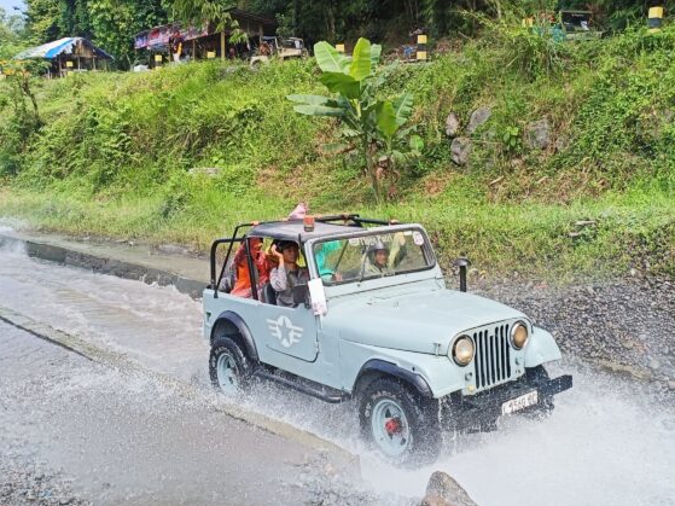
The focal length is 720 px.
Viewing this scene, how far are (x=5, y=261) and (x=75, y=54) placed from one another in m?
25.4

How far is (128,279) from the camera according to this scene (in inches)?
604

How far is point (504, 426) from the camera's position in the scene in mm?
5516

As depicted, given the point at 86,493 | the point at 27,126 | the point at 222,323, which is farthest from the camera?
the point at 27,126

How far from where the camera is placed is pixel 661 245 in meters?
8.41

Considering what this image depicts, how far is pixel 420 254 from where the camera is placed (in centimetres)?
684

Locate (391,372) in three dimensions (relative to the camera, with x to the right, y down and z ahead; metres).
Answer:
(0.41, 0.87, 5.37)

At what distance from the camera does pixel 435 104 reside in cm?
1533

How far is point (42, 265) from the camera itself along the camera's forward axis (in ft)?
58.4

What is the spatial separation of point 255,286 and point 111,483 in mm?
2102

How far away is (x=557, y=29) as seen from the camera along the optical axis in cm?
1406

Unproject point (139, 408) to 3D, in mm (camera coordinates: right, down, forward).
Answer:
(-1987, 1553, 7555)

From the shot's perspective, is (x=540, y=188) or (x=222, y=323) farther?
(x=540, y=188)

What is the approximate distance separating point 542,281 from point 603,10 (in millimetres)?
9910

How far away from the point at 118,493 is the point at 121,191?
61.5 feet

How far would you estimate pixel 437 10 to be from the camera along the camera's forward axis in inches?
850

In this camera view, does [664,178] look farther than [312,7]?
No

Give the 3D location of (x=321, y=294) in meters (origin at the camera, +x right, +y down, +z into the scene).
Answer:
(-0.12, 0.33, 6.10)

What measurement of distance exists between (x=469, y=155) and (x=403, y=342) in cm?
942

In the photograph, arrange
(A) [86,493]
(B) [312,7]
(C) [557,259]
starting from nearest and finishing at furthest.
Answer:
(A) [86,493] < (C) [557,259] < (B) [312,7]

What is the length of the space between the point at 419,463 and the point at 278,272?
217 cm

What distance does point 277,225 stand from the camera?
709 cm
